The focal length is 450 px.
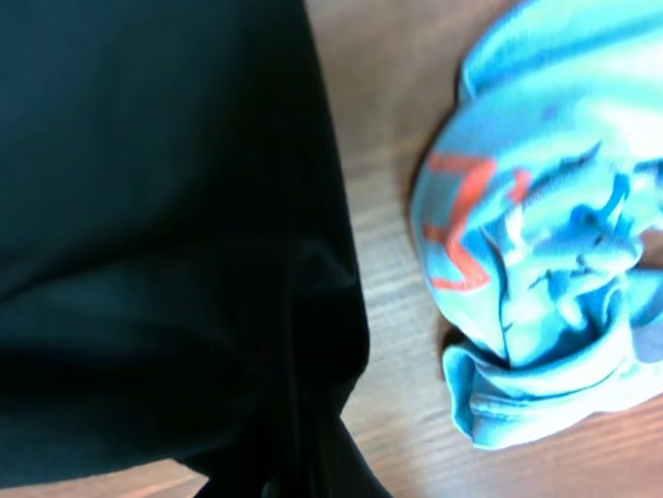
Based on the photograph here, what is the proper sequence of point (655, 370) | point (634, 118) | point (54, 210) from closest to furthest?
point (634, 118), point (54, 210), point (655, 370)

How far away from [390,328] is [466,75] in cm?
12.7

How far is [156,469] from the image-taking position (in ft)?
0.909

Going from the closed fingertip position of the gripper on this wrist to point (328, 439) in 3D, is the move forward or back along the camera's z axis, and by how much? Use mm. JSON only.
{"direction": "back", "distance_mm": 26}

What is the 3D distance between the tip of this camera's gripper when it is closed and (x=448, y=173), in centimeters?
10.8

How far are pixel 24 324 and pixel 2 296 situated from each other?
0.017 metres

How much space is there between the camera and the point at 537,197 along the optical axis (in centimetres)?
15.8

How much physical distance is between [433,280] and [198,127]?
11.5 cm

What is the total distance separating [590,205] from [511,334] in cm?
5.8

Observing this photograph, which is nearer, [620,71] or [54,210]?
[620,71]

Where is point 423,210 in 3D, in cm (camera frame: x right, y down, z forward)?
(3.6, -1.5, 18.2)

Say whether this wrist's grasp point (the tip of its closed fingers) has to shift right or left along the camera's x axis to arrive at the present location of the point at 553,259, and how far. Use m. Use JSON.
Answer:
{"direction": "right", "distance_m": 0.082}

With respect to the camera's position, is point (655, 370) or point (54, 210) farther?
point (655, 370)

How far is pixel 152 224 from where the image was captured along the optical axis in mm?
192

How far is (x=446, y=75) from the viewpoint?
0.598 ft

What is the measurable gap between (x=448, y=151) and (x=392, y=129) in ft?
0.097

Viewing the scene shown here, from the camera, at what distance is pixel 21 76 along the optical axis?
0.533ft

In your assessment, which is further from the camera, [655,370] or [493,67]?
[655,370]

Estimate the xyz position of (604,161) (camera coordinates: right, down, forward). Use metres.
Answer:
(0.093, -0.030, 0.160)

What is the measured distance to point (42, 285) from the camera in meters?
0.197

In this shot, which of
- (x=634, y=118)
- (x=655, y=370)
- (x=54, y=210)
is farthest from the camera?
(x=655, y=370)

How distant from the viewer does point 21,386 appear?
214 millimetres

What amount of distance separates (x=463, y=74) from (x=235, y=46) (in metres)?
0.089

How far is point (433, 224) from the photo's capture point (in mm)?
174

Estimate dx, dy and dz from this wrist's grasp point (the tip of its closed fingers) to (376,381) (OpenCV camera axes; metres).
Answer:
(0.033, 0.040, 0.162)

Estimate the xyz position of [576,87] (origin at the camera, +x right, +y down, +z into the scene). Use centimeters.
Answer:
(8.6, -5.7, 16.4)

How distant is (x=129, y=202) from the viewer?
7.36 inches
